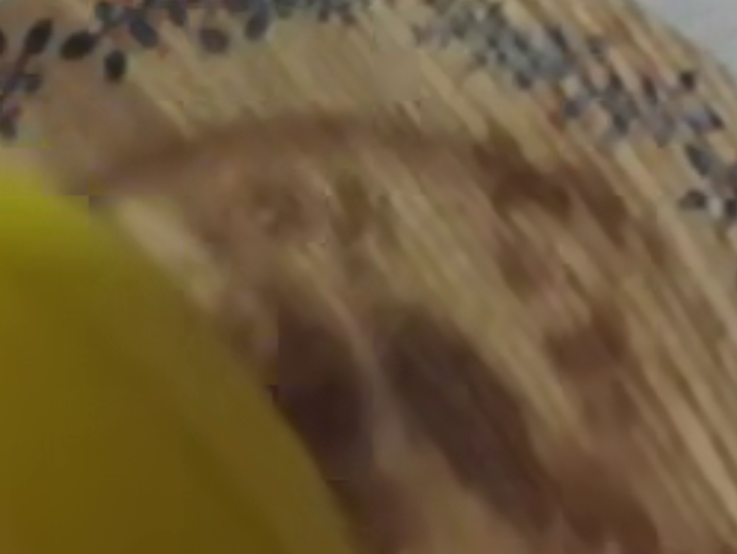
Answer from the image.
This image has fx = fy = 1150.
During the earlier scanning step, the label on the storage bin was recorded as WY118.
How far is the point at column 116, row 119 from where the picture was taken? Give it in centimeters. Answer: 27.5
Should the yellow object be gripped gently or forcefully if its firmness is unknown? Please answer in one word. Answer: Gently
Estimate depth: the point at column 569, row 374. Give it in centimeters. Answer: 28.1
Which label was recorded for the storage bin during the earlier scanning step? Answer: The recorded label was WY118.
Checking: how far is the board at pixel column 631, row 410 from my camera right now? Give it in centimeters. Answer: 28.2
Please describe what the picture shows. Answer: The picture shows a blurry close-up of a wood-toned surface with brown markings and a border of dark leaf-like shapes, with a smooth yellow object partly in view.
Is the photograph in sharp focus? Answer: No, the photograph is noticeably blurred.
